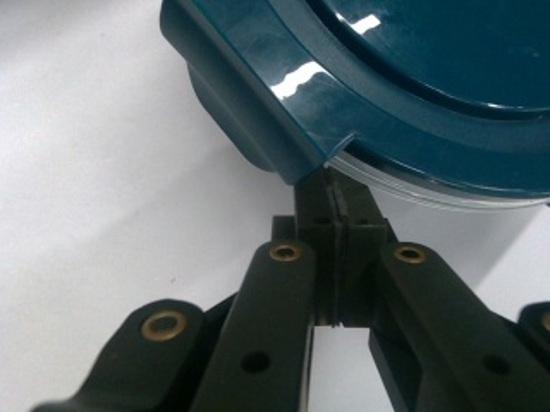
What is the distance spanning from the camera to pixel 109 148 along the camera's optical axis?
5.23 inches

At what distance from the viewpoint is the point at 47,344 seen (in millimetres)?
118

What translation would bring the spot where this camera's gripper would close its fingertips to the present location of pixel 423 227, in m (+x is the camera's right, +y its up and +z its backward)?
(0.048, -0.013, -0.040)

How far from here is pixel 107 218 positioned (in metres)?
0.13

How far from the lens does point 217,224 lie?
0.439 ft

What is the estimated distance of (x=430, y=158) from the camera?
0.07 meters

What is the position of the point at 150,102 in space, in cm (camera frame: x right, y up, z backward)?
(-4.5, 3.8, -13.9)

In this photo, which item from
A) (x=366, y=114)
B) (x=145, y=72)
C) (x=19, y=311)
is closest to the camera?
(x=366, y=114)

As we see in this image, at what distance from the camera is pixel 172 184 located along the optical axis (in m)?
0.13

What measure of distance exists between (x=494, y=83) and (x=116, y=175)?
116 mm

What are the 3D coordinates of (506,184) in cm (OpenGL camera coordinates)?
(4.8, 0.4, -7.4)

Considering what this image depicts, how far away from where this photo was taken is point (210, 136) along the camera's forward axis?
14.0cm

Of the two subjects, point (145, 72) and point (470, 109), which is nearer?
point (470, 109)

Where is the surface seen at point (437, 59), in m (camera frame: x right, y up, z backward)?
(0.034, 0.031, -0.077)

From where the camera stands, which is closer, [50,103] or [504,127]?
[504,127]

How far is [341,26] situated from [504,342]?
0.06 meters

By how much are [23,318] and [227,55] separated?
0.337 feet

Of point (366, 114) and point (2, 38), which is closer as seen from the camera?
point (366, 114)

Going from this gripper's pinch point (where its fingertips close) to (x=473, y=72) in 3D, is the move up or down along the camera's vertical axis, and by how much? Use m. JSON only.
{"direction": "up", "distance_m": 0.024}

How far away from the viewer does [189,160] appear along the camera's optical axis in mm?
137

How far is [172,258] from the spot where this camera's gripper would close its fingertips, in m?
0.06

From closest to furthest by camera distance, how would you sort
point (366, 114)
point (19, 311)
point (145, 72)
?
point (366, 114) → point (19, 311) → point (145, 72)

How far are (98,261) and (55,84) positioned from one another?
64mm

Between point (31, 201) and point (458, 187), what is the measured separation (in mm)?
127

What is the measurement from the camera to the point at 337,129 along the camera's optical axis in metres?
0.07

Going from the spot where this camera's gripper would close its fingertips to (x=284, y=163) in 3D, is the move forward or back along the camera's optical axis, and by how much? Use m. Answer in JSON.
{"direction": "back", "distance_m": 0.030}
